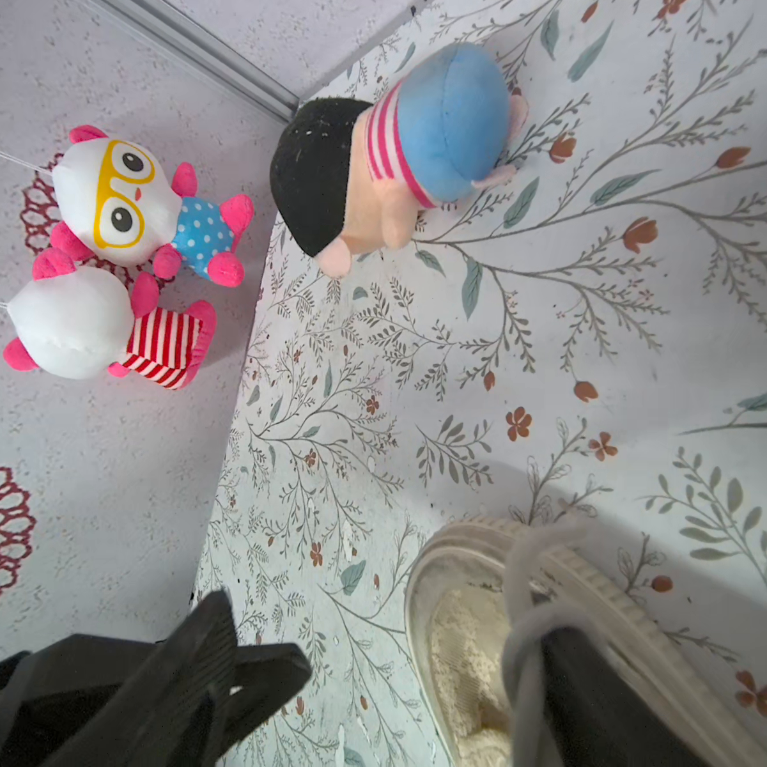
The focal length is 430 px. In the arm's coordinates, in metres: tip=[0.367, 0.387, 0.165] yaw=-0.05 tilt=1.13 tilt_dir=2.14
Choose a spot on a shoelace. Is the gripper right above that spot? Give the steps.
Shoelace: pixel (524, 638)
Where the gripper would land: (642, 590)
Gap right in the image ≈ 0.020 m, ignoring height (the point only appears left of the landing spot because of the viewpoint)
Gap up in the image ≈ -0.003 m
Image right, in the arm's axes = (cos(yaw), sin(yaw)) = (cos(-0.05), sin(-0.05)) = (0.999, -0.050)
Image up, in the arm's axes = (-sin(yaw), cos(yaw)) = (0.050, 0.999)
Move = gap right × image right + gap up × image up = 0.020 × (0.999, -0.050) + (-0.003) × (0.050, 0.999) = (0.020, -0.004) m
Goal = tip + move = (0.367, 0.387) + (0.020, -0.004) = (0.387, 0.383) m
Distance to move = √(0.020² + (-0.004)²) = 0.02040 m
Lined up (within 0.02 m)? 0.02040 ≥ 0.02, so no
